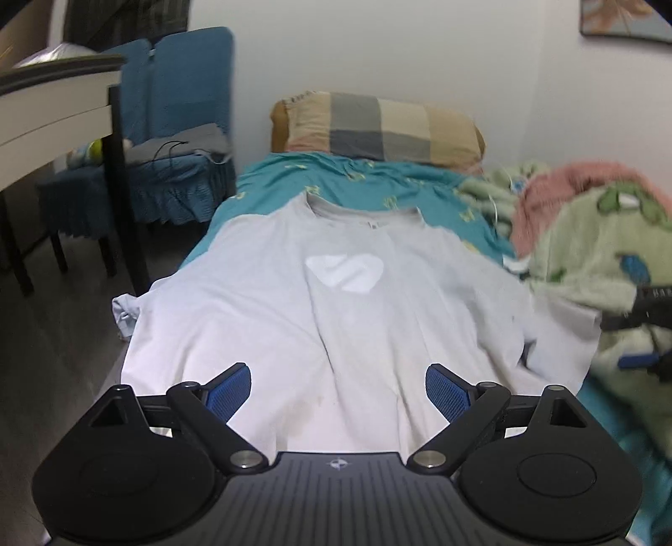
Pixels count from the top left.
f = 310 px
Where in the image can you see a pale grey T-shirt? If it isn't there, say "not visible". x=336, y=319
Give a pixel on the teal bedsheet, and its distance along the optical axis in mm. If it isn't there, say "not visible". x=370, y=184, 754 mm
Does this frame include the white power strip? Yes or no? no
The checked pillow near x=377, y=125 and point x=431, y=330: distance? If it isn't there, say "not visible". 853 mm
